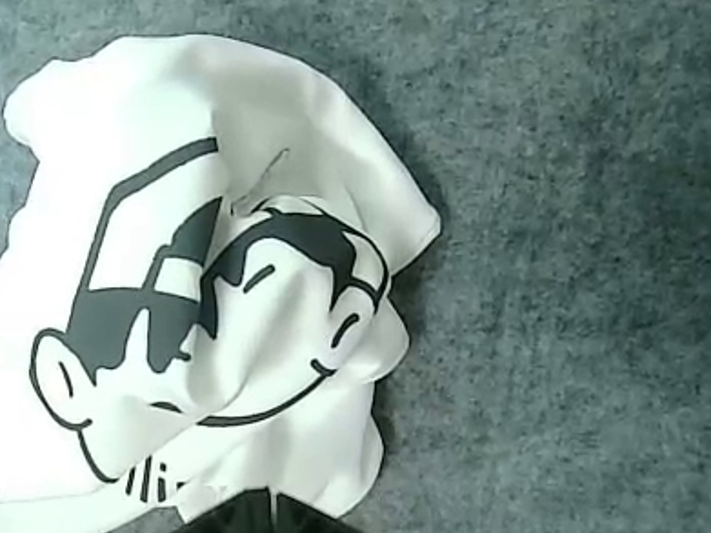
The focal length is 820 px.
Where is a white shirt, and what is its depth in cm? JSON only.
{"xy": [133, 242], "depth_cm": 19.3}
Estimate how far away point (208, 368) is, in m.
0.20
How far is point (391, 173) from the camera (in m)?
0.25
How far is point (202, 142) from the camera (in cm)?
19.1
